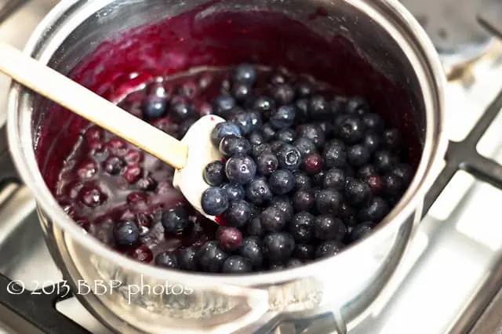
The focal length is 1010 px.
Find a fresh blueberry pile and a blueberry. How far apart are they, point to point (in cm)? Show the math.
Fresh blueberry pile: pixel (296, 174), depth ~ 44.1 cm
Blueberry: pixel (278, 247), depth ~ 41.1 cm
Offset across the image ~ 3.1 cm
Depth offset = 44.1 - 41.1 = 3.0 cm
Total distance = sqrt(offset across the image**2 + depth offset**2) = sqrt(3.1**2 + 3.0**2) = 4.3 cm
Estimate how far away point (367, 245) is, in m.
0.35
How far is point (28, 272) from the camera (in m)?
0.43
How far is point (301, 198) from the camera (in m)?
0.43
